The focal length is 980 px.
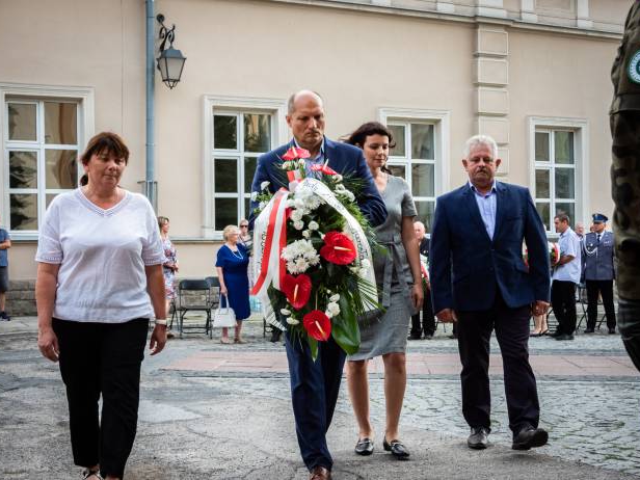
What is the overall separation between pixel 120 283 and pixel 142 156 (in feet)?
40.9

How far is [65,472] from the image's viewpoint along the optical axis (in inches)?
209

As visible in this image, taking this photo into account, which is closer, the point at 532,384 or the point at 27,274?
the point at 532,384

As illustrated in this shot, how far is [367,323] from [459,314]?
65 centimetres

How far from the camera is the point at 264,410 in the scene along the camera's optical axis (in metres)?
7.25

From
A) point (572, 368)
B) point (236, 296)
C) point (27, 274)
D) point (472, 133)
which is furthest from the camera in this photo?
point (472, 133)

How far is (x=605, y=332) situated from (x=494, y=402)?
8.22 m

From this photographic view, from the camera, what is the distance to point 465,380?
595 cm

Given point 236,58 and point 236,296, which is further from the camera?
point 236,58

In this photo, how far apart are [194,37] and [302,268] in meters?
13.4

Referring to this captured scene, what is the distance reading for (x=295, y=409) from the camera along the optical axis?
190 inches

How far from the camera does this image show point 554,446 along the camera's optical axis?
19.4ft

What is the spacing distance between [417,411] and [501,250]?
6.02 ft

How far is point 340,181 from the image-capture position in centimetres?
485

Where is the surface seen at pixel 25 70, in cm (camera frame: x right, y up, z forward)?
(-490, 283, 1623)

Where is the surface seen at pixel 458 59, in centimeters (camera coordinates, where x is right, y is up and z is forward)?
(280, 363, 1967)

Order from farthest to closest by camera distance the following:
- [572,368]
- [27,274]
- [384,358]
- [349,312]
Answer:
[27,274] → [572,368] → [384,358] → [349,312]

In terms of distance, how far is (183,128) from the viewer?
56.6 feet

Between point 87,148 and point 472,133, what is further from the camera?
point 472,133

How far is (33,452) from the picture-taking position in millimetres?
5781

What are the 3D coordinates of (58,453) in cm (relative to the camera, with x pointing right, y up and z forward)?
(-154, -126, 577)

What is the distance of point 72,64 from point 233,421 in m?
11.2

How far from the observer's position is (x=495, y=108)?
1998 centimetres
